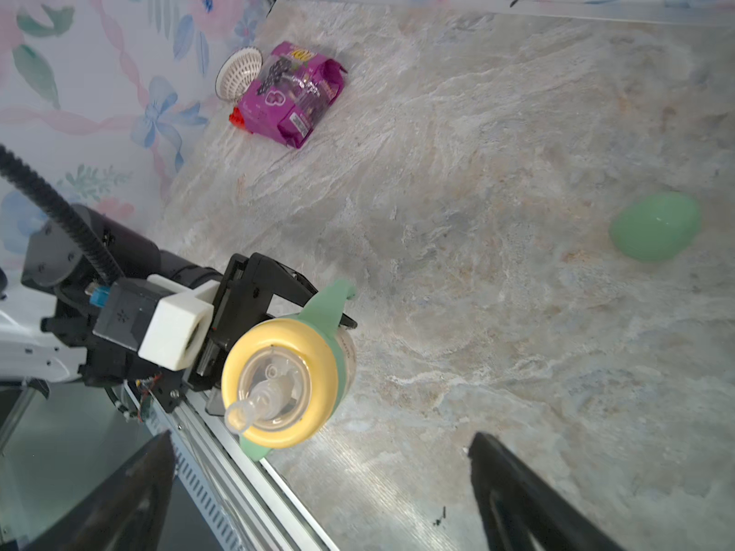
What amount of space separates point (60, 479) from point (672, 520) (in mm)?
909

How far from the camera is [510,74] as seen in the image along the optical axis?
46.3cm

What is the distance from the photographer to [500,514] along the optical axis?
0.086 metres

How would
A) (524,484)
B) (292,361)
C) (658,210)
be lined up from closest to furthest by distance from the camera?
(524,484)
(292,361)
(658,210)

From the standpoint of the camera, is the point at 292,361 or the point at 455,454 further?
the point at 455,454

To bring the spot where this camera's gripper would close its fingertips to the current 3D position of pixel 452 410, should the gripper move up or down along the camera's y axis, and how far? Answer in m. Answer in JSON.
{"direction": "down", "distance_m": 0.097}

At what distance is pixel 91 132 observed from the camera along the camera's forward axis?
54.6 cm

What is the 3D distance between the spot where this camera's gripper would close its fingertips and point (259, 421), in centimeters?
6.0

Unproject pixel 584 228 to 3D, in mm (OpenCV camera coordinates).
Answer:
(244, -50, 387)

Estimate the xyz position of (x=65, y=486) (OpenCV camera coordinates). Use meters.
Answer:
(-0.582, 0.380, 0.524)

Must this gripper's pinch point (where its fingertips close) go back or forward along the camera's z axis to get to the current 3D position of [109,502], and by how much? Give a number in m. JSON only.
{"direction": "back", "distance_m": 0.033}

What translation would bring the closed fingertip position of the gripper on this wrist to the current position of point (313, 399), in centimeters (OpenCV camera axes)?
(-1.4, 0.2, 4.5)

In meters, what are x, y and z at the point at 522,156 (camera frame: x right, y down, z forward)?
(0.197, -0.144, 0.429)

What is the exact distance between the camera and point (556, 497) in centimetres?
7.3

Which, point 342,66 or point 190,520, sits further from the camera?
point 342,66

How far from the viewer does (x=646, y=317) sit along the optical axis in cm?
35.1

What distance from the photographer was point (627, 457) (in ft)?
1.074

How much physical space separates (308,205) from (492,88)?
31.4 cm

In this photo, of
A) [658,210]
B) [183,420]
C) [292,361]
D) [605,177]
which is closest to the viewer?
[292,361]

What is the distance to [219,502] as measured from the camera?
1.399ft

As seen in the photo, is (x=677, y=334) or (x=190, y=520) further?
(x=190, y=520)

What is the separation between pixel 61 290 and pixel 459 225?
0.412 m

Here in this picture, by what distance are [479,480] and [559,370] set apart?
31.7 centimetres

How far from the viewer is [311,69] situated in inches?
19.73

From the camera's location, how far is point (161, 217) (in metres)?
0.635

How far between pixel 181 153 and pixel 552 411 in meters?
0.848

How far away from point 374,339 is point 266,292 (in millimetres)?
223
